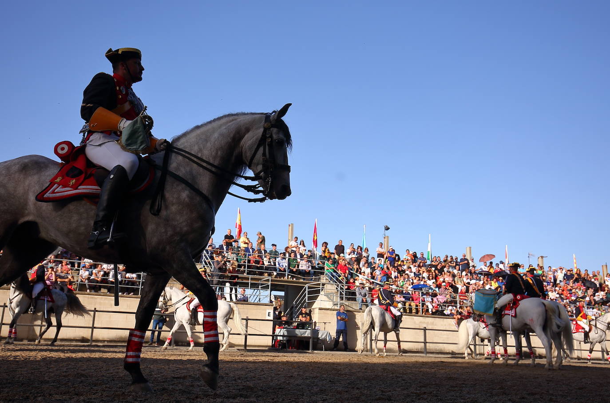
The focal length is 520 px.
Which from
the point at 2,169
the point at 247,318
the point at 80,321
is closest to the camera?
the point at 2,169

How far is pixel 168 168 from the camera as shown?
5.71m

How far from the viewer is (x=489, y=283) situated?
25.6 m

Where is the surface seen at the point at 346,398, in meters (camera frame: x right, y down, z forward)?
(0.42, 2.02, 5.33)

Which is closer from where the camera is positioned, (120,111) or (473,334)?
(120,111)

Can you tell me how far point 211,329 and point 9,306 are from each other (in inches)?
506

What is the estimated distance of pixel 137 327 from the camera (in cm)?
573

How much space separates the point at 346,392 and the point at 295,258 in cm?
2028

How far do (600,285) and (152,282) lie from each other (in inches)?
1331

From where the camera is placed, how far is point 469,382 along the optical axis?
7812 millimetres

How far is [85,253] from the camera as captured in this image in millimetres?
5449

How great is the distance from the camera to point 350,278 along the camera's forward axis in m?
26.4

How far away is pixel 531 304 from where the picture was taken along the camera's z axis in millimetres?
13867

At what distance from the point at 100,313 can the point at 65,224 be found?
1516 cm

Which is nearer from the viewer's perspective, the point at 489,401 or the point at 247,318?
the point at 489,401

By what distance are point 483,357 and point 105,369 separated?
17.7 meters

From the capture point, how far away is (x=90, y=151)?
18.3 feet

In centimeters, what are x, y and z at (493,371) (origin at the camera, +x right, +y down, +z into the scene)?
(402, 361, 1103)

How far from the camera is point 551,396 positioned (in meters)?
6.54

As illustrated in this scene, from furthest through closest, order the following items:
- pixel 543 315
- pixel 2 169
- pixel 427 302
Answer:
pixel 427 302 > pixel 543 315 > pixel 2 169

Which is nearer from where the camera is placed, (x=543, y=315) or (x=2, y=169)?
(x=2, y=169)

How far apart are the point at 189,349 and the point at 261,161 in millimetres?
12857

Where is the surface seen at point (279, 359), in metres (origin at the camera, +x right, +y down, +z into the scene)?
(-0.62, 3.82, 12.55)
